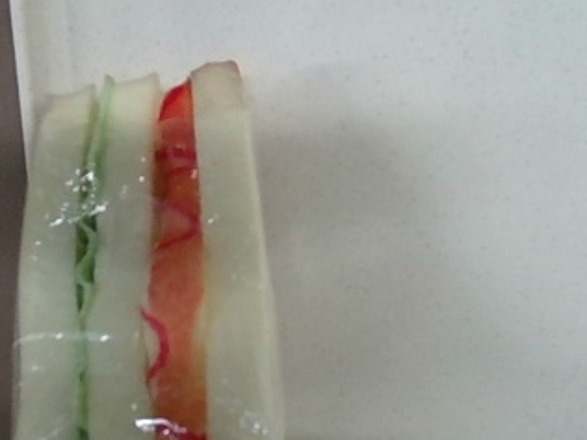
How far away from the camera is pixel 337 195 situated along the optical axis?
19.4cm

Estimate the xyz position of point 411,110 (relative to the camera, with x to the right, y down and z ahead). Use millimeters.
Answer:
(30, -28, 189)

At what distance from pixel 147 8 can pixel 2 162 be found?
60 millimetres

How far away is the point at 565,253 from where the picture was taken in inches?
7.64

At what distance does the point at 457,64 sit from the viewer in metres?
0.186

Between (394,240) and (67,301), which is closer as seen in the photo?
(67,301)

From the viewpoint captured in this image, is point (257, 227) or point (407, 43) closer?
point (257, 227)

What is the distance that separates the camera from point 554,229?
0.193m

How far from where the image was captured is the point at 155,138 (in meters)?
0.133

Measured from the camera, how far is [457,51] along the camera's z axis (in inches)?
7.31

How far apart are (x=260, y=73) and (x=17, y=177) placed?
0.245ft

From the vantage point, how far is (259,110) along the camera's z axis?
0.625ft

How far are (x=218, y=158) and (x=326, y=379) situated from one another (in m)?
0.095

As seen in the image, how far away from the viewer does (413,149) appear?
19.1cm

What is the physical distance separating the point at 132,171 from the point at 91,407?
42 millimetres

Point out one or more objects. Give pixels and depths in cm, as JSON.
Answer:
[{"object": "sandwich", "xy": [147, 388], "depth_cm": 11.5}]

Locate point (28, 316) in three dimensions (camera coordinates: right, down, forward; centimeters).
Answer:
(-4.5, 1.6, 11.9)

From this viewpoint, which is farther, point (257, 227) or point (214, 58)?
point (214, 58)
